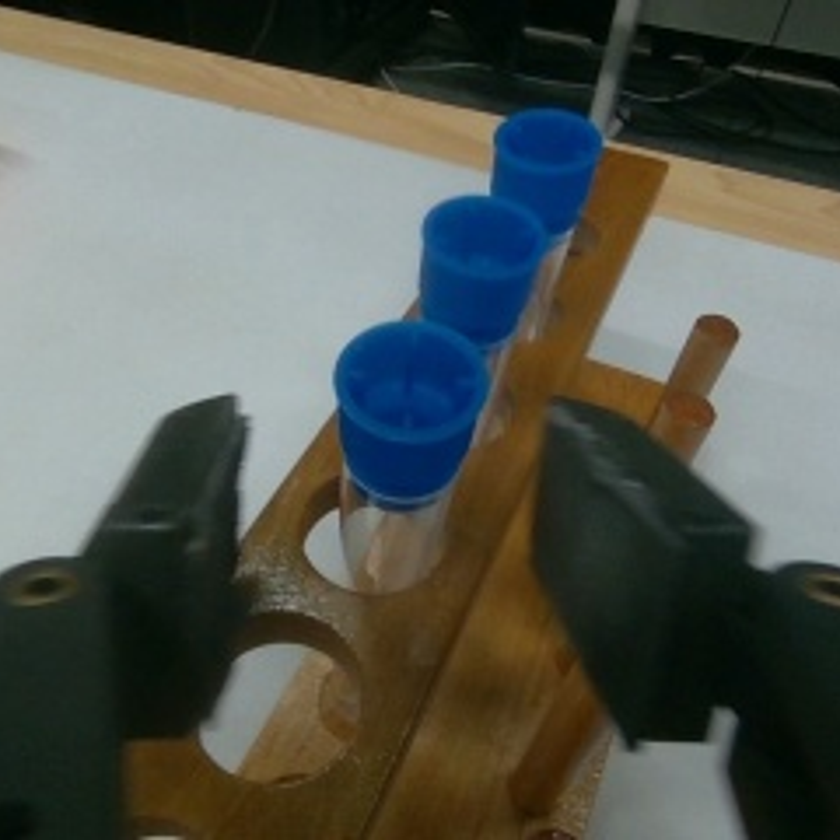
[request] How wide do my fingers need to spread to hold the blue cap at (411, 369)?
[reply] 1.3 cm wide.
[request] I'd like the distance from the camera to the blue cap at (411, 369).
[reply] 7.9 cm or so.
